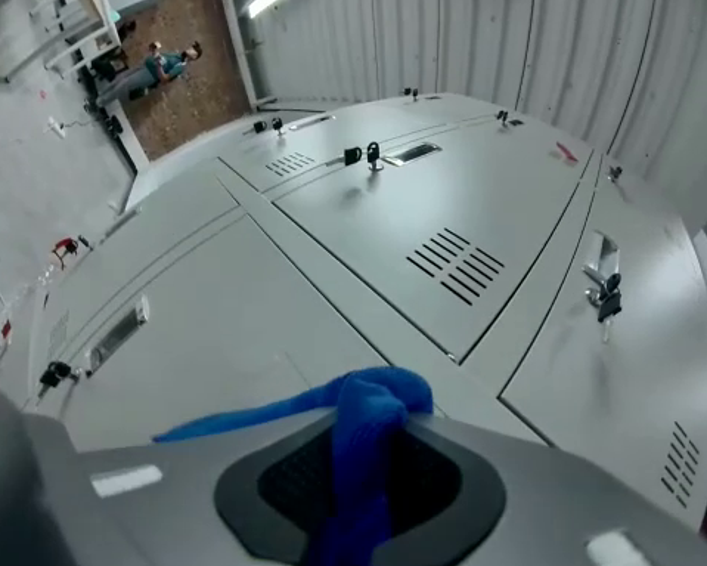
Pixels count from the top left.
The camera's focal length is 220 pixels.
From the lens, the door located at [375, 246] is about 18.7cm away.
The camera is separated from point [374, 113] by 46.9cm.
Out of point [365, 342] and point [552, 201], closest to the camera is point [365, 342].
